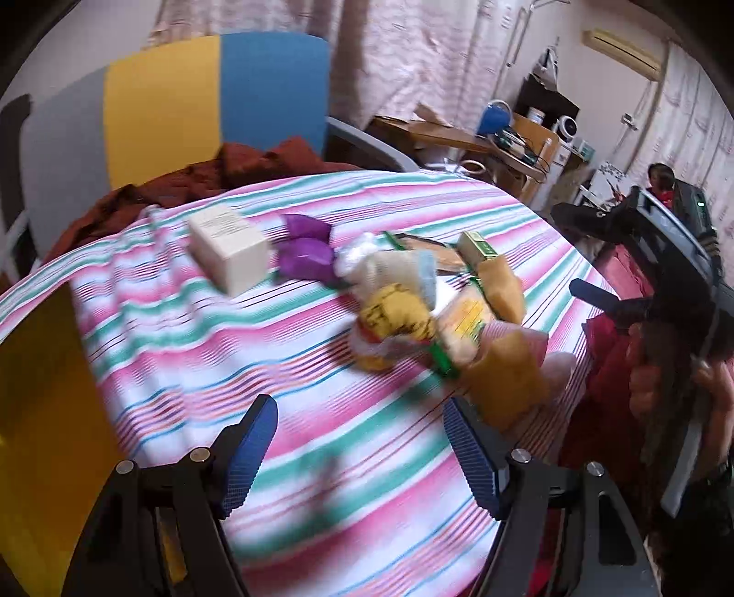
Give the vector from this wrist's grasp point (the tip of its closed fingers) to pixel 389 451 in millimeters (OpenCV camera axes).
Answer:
(21, 59, 58)

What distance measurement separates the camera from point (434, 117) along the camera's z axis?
99.9 cm

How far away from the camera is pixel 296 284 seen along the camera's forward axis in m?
0.281

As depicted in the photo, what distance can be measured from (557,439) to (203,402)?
12.31 inches

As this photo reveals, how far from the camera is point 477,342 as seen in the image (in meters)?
0.249

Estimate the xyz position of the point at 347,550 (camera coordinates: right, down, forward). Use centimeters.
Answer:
(-0.8, 14.4, 13.5)

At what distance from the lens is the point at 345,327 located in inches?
10.17

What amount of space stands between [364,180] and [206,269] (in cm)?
32.1

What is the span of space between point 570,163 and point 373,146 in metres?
2.357

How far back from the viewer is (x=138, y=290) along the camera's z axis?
0.226m

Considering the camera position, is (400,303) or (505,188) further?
(505,188)

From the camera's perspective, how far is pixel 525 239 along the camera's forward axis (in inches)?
18.37

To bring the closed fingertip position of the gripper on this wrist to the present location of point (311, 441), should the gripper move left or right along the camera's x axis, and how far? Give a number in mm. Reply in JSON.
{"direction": "left", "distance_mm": 34}

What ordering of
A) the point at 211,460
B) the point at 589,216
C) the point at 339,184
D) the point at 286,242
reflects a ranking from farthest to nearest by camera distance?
the point at 339,184 > the point at 286,242 > the point at 589,216 > the point at 211,460

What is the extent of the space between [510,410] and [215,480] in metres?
0.206

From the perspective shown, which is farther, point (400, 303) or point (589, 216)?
point (400, 303)

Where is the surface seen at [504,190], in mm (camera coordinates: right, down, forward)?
(1028, -934, 1675)

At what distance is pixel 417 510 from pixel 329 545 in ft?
0.213

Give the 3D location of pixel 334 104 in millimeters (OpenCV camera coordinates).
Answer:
(-98, -808, 822)

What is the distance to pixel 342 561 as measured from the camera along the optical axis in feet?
0.424

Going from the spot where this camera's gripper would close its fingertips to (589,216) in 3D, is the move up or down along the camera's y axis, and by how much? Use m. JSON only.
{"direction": "up", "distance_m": 0.099}

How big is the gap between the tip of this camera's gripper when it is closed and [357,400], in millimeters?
86

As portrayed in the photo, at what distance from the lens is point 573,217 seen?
0.435 ft

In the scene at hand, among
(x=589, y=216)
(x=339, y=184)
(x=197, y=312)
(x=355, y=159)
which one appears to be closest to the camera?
(x=589, y=216)

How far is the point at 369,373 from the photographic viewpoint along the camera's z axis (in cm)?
23.1

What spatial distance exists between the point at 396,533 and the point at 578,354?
31.7 centimetres

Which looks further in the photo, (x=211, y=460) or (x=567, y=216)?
(x=567, y=216)
